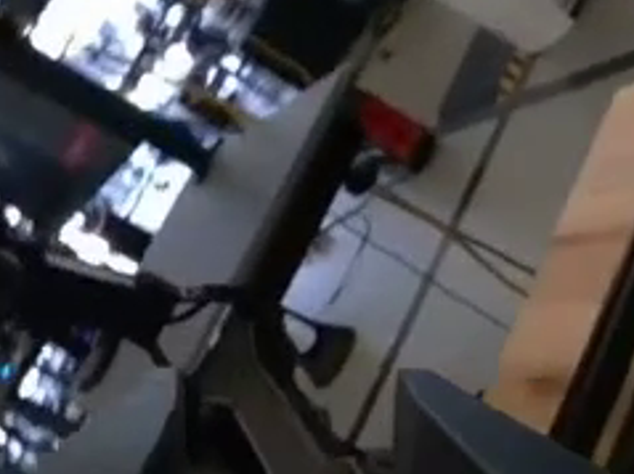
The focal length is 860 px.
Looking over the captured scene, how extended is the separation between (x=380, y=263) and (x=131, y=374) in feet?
6.968

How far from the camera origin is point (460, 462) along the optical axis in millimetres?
86

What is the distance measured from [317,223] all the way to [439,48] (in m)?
2.980

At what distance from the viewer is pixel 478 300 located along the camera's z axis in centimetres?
239.9

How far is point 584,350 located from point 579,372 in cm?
1.7

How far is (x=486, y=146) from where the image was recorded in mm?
2851

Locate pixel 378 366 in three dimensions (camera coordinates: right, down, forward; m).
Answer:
(0.179, 0.402, 2.697)

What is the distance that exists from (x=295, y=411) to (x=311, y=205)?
362 millimetres

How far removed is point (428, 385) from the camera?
4.02 inches

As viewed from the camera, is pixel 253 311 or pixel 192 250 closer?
pixel 253 311

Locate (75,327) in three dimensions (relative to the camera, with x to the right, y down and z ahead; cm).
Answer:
(-16.4, 6.1, 56.8)

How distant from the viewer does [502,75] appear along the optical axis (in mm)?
3047

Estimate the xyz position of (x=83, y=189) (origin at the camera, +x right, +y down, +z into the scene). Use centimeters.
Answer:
(-27.1, -5.5, 97.5)

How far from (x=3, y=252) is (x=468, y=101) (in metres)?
2.845

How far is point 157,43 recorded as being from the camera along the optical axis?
191.73 inches

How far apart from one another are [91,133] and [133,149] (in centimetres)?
4.4

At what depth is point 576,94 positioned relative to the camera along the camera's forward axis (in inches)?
100.27

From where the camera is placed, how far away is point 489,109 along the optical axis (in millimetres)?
2988

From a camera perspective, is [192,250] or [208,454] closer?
[208,454]

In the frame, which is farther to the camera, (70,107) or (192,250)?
(192,250)

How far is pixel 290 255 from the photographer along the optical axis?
86.4 centimetres
